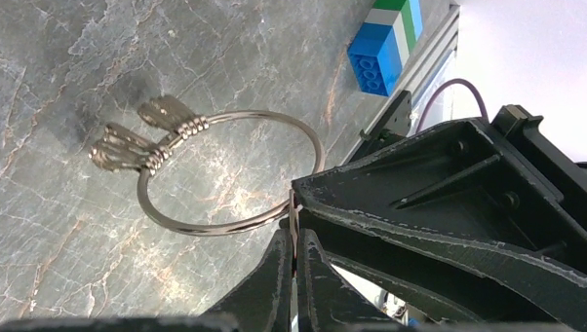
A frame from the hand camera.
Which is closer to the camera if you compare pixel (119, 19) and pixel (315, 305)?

pixel (315, 305)

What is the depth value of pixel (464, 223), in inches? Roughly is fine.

6 inches

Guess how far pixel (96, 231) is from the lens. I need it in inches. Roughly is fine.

9 inches

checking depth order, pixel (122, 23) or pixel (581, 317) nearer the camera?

pixel (581, 317)

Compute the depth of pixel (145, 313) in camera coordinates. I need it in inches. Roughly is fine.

11 inches

